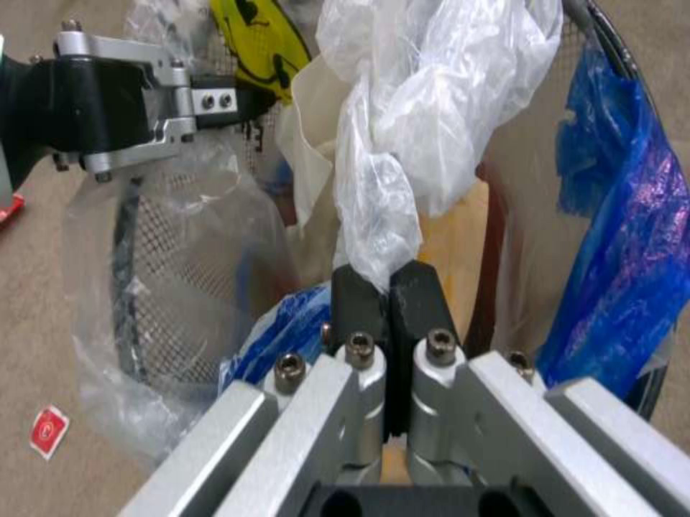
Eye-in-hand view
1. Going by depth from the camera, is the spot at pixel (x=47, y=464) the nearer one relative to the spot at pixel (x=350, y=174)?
No
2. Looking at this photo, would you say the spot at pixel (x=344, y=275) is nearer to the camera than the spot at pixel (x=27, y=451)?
Yes
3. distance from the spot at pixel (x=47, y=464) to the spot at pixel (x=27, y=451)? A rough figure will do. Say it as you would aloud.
Forty-one millimetres
